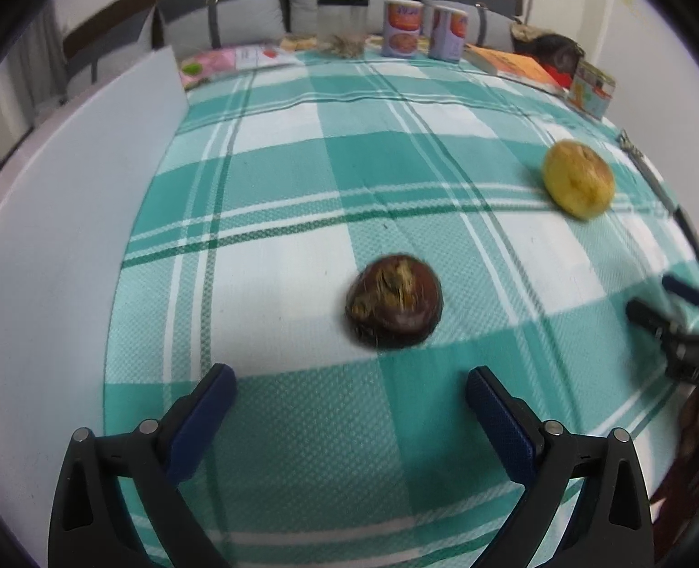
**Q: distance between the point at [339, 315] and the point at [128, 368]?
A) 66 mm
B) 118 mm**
B

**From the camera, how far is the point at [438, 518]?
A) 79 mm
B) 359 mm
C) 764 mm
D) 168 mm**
A

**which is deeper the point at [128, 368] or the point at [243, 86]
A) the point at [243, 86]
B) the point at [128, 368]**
A

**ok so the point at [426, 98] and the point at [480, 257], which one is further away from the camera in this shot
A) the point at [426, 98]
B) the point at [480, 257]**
A

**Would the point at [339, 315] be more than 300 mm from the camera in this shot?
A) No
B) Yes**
A

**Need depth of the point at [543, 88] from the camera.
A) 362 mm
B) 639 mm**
A

